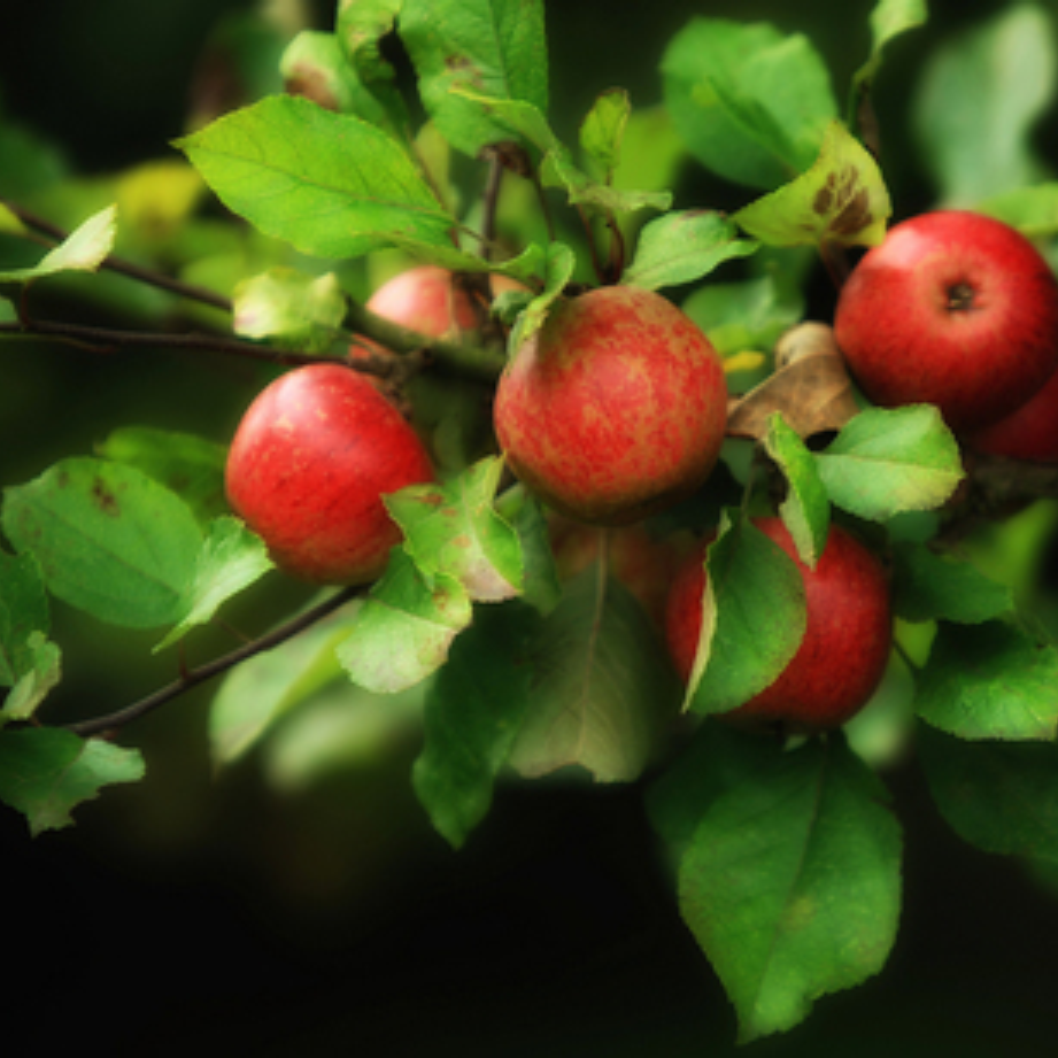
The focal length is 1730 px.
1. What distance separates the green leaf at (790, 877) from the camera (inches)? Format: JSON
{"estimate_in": 19}
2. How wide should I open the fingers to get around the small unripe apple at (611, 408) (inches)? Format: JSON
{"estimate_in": 2}
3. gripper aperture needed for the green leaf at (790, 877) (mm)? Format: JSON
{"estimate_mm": 61}
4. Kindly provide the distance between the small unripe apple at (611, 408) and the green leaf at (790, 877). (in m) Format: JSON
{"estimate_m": 0.15}
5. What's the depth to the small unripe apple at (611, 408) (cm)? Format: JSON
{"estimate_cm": 42}
